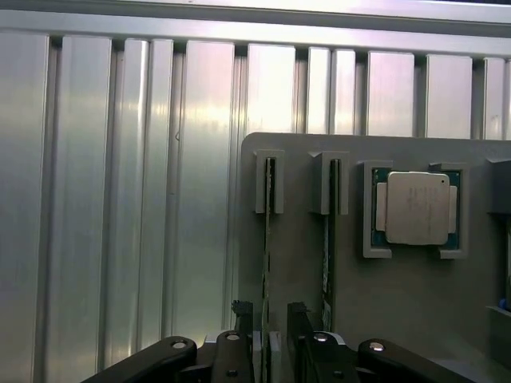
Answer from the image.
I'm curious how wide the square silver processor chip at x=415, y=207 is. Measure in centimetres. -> Best guess: 3.8 centimetres.
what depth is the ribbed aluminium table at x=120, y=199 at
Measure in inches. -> About 7.9 inches from the camera.
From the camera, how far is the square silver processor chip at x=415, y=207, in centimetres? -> Approximately 18.4 centimetres.
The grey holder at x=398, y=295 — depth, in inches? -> Depth: 7.7 inches.
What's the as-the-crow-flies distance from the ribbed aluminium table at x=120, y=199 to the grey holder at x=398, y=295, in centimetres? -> Approximately 18.7 centimetres.
